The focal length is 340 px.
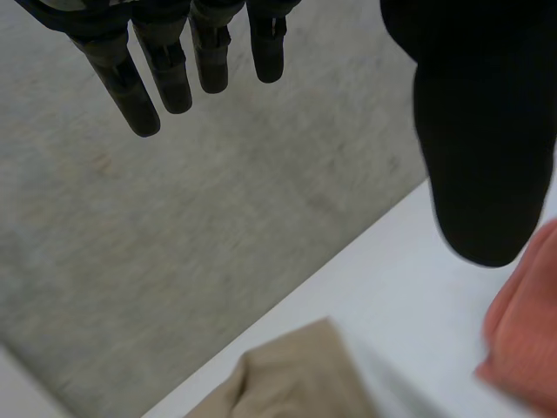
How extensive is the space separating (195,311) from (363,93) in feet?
1.802

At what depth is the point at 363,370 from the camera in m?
0.349

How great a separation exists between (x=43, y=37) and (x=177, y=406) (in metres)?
0.673

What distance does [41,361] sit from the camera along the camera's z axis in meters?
0.598

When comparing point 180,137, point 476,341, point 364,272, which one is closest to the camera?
point 476,341

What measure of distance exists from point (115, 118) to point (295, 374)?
52.4 centimetres

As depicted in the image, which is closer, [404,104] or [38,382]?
[38,382]

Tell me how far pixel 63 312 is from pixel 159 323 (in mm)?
167

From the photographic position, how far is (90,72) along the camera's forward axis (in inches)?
23.57

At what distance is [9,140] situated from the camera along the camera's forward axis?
1.896 feet

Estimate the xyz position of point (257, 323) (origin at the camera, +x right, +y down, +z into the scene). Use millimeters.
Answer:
(-43, 214, 656)

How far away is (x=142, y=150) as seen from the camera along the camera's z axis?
62.1cm

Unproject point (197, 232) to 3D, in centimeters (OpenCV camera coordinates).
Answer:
(-15.4, 3.8, 64.5)

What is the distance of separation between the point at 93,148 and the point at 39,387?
0.426m

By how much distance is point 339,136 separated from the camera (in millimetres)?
696

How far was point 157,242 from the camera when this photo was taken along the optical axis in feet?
2.069

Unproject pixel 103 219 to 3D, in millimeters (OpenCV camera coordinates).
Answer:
(-317, 14, 611)

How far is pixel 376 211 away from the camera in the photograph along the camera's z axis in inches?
28.23

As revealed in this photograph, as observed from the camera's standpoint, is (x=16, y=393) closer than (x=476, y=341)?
No

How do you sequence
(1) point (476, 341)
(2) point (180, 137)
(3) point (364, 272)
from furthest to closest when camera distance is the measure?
1. (2) point (180, 137)
2. (3) point (364, 272)
3. (1) point (476, 341)

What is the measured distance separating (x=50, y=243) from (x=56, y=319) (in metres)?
0.135

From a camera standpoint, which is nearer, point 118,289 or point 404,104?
point 118,289

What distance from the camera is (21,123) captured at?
58.1 centimetres
